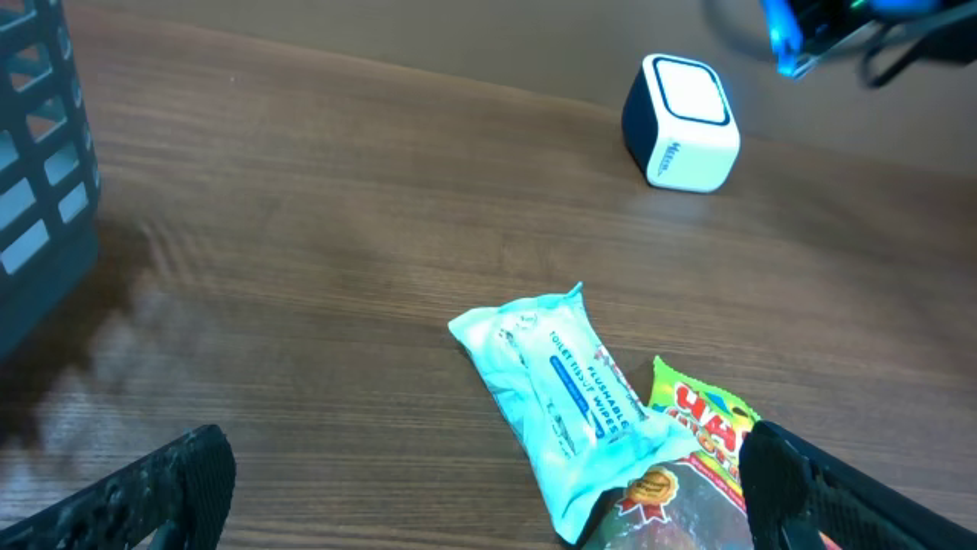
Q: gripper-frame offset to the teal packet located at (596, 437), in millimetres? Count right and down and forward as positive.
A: (48, 89, 95)
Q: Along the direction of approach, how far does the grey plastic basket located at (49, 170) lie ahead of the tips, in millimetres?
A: 143
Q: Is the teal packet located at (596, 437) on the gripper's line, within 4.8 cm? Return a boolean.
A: False
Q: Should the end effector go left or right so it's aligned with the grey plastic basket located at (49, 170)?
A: left
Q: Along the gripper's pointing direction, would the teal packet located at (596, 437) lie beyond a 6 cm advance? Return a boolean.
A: True
